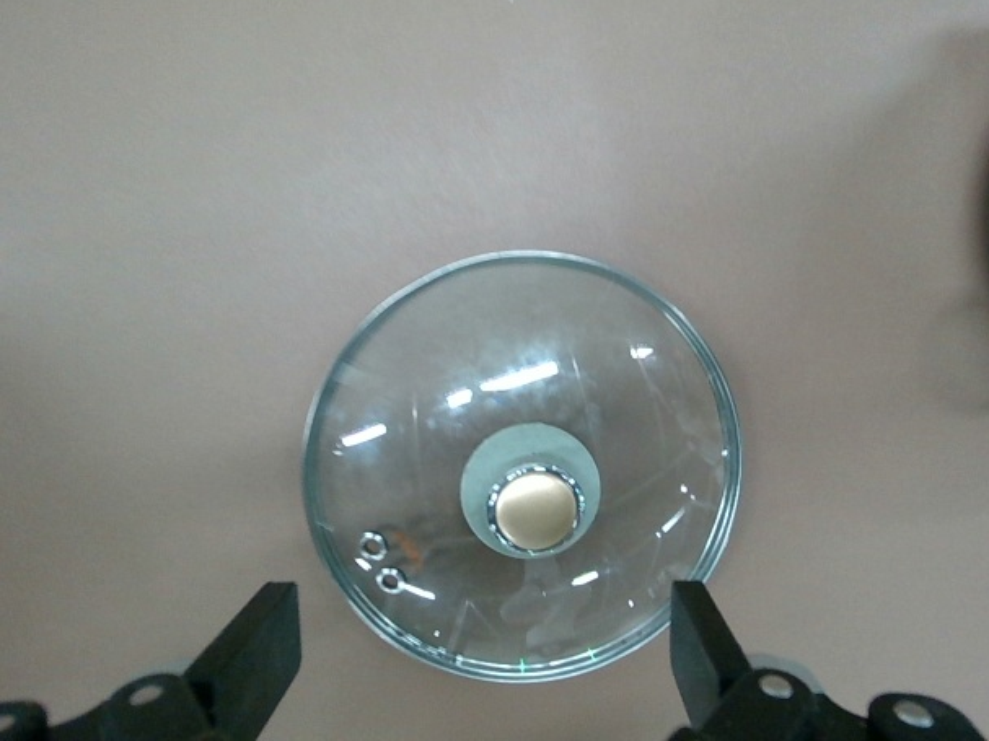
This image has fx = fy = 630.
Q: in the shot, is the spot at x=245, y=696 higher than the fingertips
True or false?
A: false
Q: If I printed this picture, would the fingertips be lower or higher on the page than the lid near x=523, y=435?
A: lower
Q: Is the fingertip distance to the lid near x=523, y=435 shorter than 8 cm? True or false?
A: false
